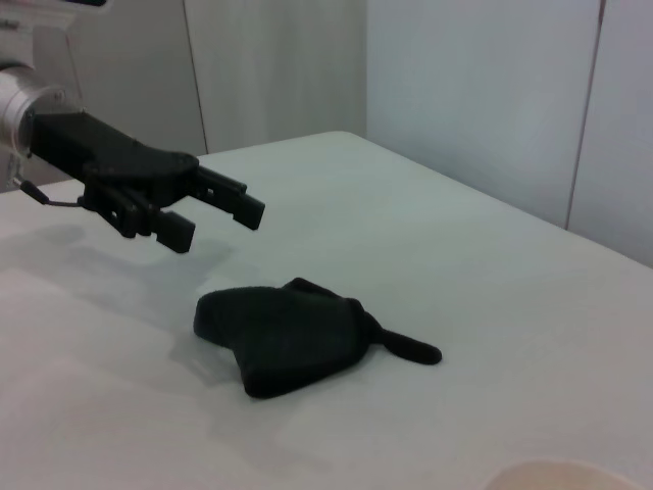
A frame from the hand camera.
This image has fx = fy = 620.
Q: Less than 1000 mm between the lens and the spot at [232, 106]? Format: JSON
A: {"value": false}
Q: Range to the spot at [273, 114], in mm? Format: JSON
A: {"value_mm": 1365}
Q: Depth of the spot at [24, 108] from the viewer, in mm? Format: JSON
A: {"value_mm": 424}
